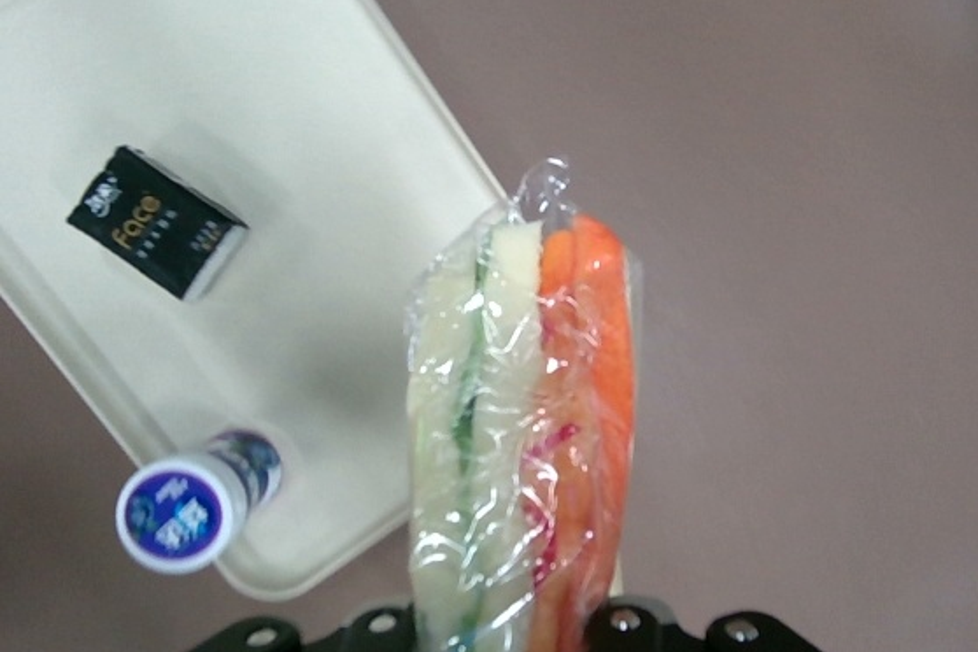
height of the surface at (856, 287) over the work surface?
0.0 inches
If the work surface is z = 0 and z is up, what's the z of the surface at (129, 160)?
1.2 inches
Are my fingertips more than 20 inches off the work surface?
no
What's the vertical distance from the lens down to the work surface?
16.5 inches
